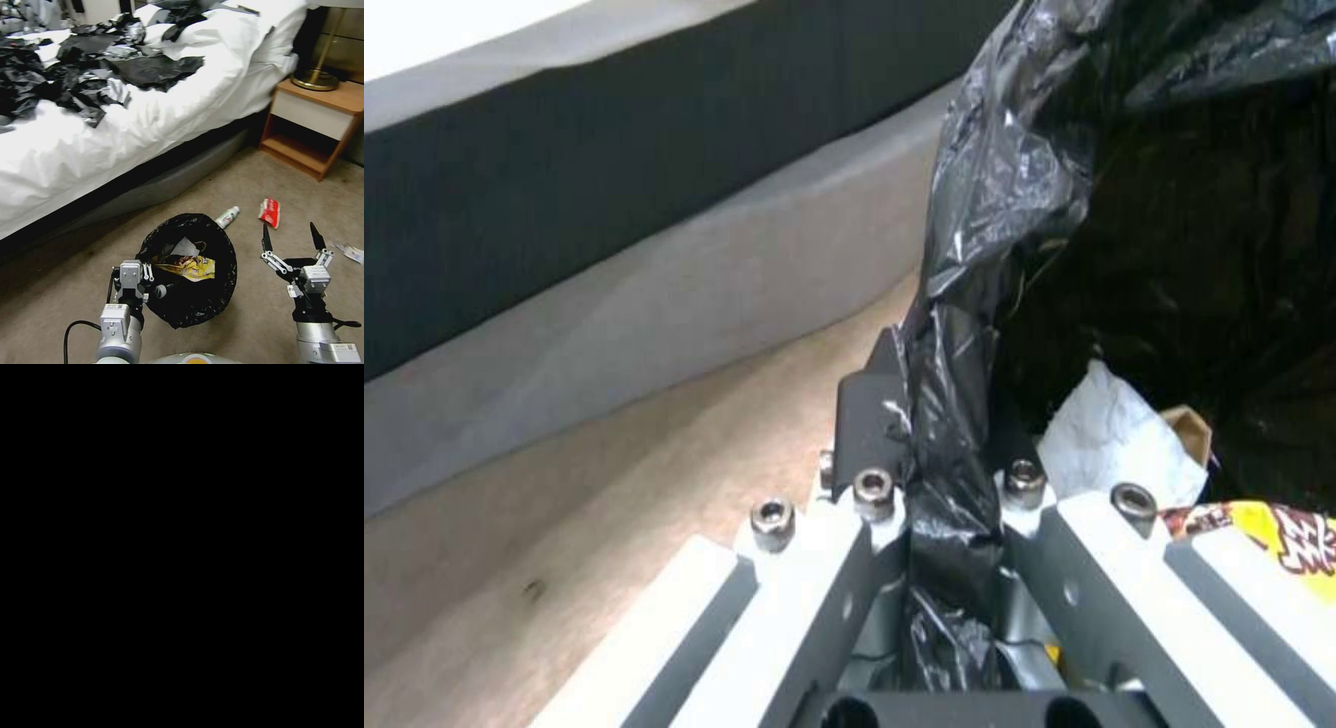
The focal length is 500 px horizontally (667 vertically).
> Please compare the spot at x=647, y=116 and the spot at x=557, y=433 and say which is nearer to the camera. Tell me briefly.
The spot at x=647, y=116 sits closer.
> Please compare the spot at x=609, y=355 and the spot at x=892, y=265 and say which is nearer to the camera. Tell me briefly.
The spot at x=609, y=355 sits closer.
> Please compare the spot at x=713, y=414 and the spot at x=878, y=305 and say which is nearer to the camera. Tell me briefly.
The spot at x=713, y=414 sits closer.
